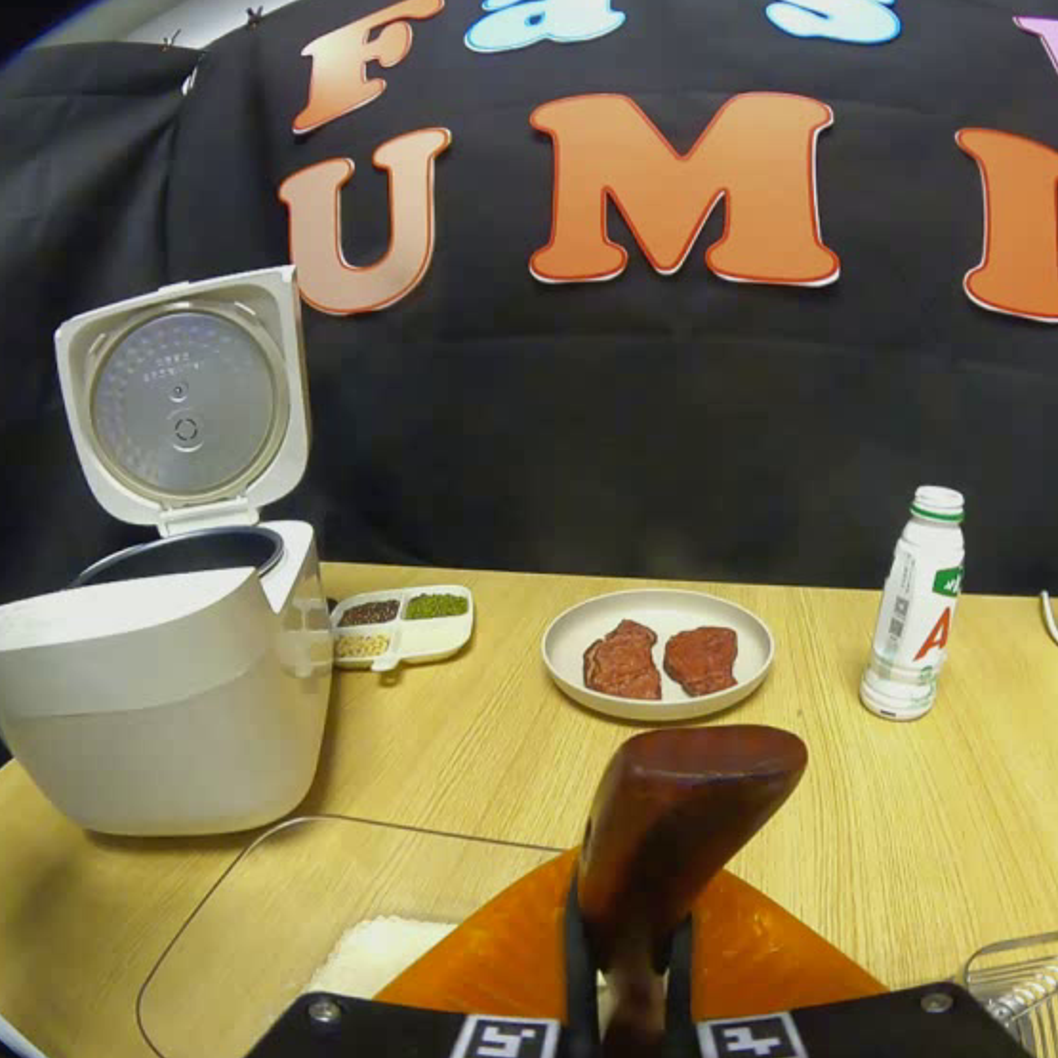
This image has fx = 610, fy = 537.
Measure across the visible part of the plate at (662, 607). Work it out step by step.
Physical size ≈ 20.6 cm
Edge pixels: (542, 654), (773, 654)
Size in pixels = 773 − 542 = 231 px
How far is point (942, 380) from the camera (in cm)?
60.2
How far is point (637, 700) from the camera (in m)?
0.454
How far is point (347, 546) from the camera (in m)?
0.859
